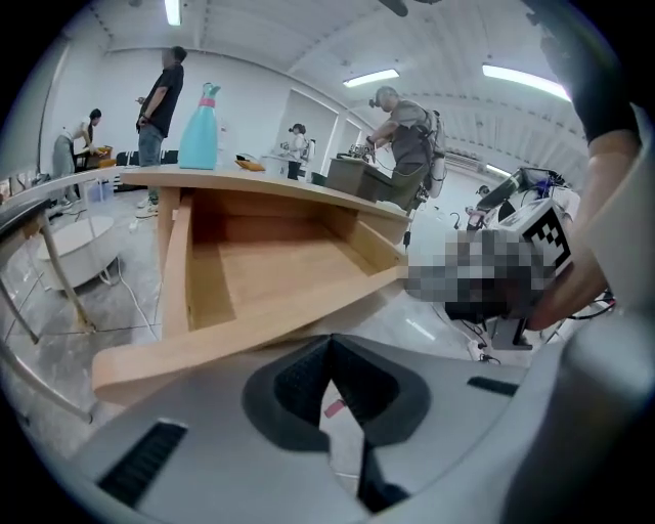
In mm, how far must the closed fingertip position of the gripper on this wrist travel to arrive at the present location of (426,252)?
2488

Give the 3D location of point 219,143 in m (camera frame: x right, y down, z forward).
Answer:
(-1.885, -2.047, 1.963)

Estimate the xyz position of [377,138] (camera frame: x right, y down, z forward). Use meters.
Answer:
(0.417, -1.034, 1.065)

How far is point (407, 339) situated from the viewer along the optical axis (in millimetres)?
592

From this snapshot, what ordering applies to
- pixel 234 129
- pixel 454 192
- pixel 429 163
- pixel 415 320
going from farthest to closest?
pixel 454 192
pixel 234 129
pixel 429 163
pixel 415 320

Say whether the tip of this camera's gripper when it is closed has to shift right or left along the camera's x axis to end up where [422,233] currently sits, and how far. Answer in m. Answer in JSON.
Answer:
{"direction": "right", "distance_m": 1.433}

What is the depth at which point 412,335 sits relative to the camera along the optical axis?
61.8cm

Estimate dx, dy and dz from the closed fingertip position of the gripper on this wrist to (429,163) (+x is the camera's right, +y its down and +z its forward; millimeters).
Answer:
(809, -842, 874)

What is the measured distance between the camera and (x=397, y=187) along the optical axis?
46.29 inches

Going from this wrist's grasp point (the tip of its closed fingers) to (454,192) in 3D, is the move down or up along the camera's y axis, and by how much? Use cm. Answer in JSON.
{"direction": "up", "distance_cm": 205.7}

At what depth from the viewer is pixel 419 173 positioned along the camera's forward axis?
1059mm

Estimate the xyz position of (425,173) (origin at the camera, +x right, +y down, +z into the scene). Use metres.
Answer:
(0.799, -0.719, 1.040)

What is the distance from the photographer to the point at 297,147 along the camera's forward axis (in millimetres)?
2623

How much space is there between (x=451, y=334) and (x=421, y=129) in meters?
1.458

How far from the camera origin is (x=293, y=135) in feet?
9.250

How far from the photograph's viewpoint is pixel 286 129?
265.0 centimetres

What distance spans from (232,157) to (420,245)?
369.8 centimetres

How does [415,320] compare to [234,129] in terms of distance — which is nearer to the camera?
[415,320]

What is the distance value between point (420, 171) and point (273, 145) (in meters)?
3.041

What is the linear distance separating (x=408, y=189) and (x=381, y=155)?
4.046 m

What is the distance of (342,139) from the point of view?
11.614ft

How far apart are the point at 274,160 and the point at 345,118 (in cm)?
244.8

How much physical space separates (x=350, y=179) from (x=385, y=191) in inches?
17.96

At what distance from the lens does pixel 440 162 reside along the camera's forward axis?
3.149 feet

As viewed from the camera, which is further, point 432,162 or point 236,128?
point 236,128

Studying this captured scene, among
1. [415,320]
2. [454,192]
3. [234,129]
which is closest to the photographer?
[415,320]

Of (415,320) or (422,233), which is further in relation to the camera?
(422,233)
